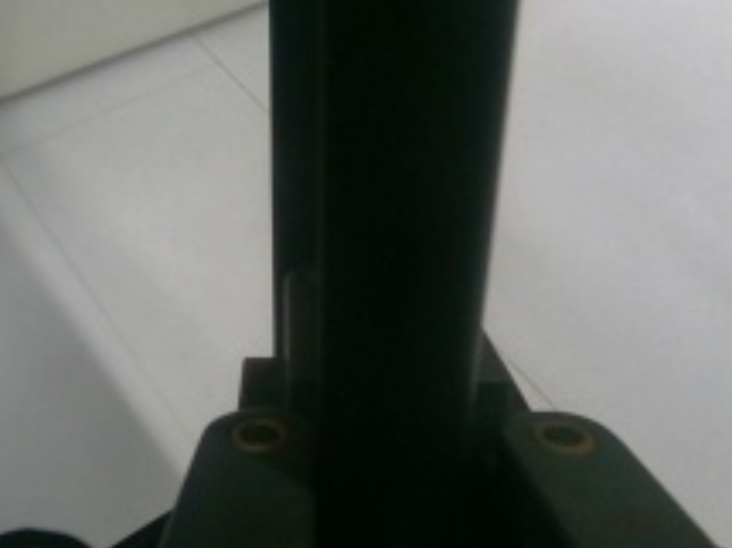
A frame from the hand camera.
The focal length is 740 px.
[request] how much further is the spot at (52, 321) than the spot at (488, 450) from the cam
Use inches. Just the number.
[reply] 5.5
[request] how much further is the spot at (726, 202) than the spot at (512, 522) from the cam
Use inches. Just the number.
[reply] 8.2
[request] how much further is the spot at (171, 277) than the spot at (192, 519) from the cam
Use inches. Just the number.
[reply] 6.7
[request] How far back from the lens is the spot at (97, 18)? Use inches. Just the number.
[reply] 10.2
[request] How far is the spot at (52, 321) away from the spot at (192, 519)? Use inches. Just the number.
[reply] 6.9
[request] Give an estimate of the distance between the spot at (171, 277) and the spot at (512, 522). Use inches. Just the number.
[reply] 7.0
